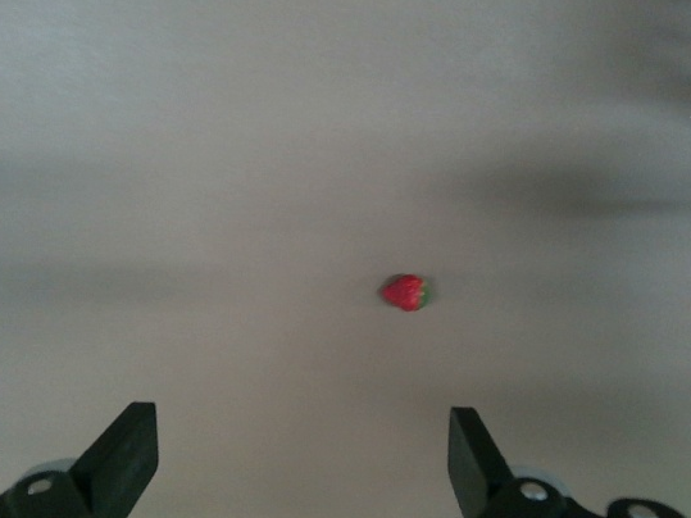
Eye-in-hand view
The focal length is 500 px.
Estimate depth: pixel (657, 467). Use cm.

52.4 cm

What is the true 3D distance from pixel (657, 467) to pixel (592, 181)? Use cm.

31.8 cm

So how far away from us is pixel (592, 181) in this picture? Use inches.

16.9 in

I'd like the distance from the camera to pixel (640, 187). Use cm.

43.4 cm

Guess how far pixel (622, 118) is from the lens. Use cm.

41.5 cm

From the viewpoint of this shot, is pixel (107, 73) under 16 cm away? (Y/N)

N

